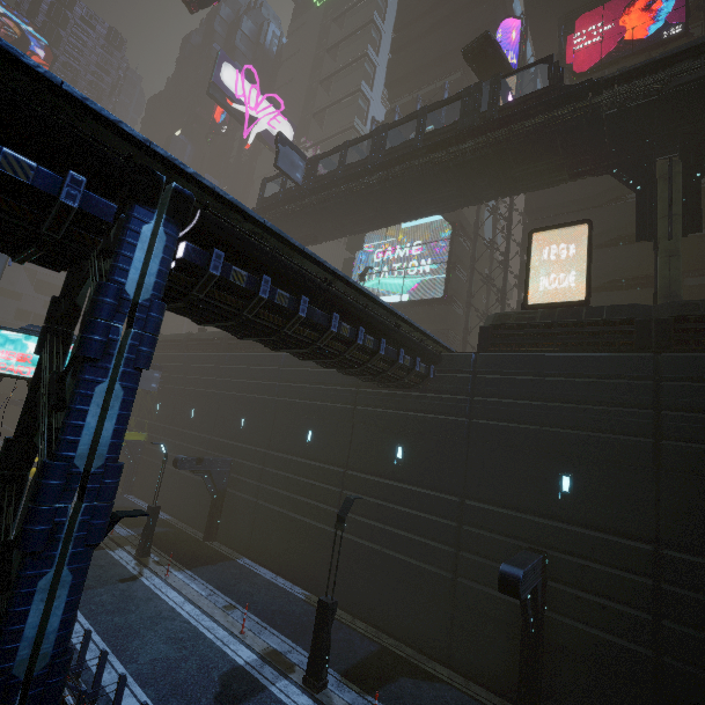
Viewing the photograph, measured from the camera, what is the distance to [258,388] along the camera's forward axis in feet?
78.1

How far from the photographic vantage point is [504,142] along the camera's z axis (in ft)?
61.8

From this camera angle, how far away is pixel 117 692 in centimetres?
879

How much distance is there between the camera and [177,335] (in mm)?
34241

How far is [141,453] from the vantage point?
3049 cm

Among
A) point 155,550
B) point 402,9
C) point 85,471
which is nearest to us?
point 85,471

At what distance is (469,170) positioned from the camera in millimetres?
21126

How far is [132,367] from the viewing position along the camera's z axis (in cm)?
666

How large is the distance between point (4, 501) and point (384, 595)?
14.0 m

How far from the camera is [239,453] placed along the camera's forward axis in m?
23.3

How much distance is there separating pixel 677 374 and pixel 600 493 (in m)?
4.52

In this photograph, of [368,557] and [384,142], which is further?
[384,142]

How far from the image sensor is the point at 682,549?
10.9 m

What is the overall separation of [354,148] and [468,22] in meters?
22.0

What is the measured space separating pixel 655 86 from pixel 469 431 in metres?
16.0

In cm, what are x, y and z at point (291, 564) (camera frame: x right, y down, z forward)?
(-317, 1092, 1897)

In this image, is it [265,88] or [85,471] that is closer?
[85,471]

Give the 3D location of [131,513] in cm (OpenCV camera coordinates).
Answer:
(-434, 316, 723)

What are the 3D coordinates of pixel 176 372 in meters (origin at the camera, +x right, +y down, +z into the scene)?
(-14.56, 1.63, 30.60)

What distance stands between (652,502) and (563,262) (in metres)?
18.0

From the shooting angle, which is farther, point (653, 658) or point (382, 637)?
point (382, 637)

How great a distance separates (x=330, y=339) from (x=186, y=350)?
24326 millimetres

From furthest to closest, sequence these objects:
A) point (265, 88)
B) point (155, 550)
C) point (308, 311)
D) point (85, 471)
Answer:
point (265, 88) > point (155, 550) > point (308, 311) > point (85, 471)
